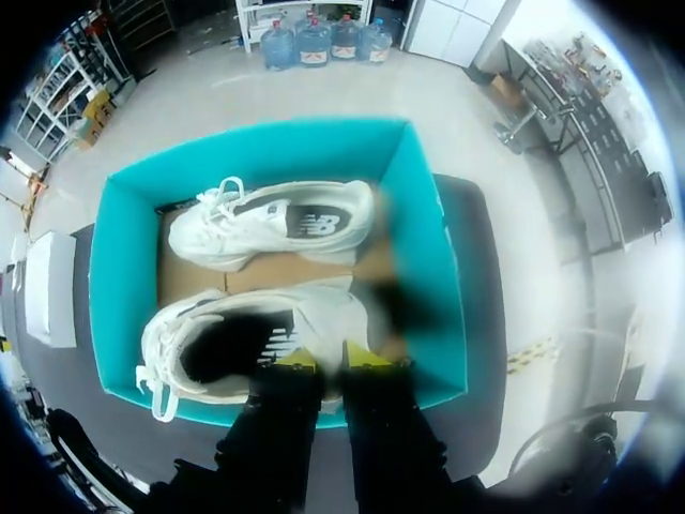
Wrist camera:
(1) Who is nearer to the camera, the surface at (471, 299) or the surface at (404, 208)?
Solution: the surface at (404, 208)
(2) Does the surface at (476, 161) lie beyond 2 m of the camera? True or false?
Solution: false
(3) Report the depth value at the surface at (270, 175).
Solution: ~0.280 m
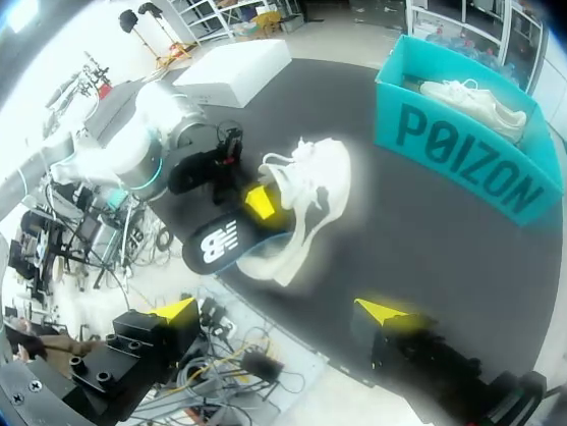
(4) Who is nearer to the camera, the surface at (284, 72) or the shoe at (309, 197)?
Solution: the shoe at (309, 197)
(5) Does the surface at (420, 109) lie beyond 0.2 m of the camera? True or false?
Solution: true
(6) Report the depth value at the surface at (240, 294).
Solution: ~0.370 m
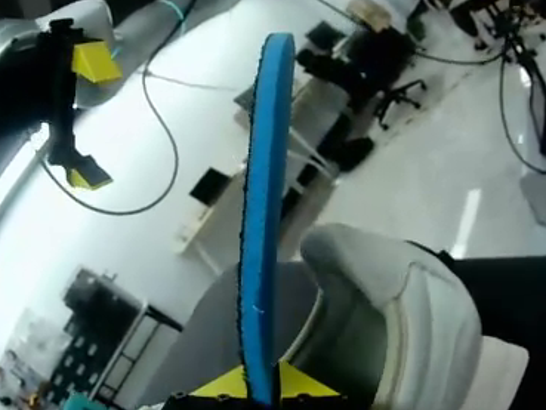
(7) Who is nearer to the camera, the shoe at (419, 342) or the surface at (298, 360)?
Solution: the shoe at (419, 342)
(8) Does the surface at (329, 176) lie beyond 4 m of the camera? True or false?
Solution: false
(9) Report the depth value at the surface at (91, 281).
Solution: ~2.179 m
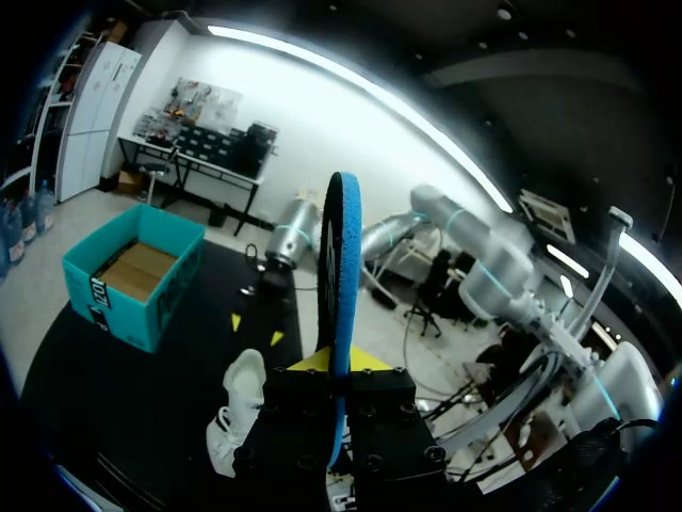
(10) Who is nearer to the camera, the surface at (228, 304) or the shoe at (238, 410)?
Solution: the shoe at (238, 410)
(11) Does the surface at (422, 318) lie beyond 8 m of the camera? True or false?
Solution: false
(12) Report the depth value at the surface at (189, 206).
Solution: ~2.565 m
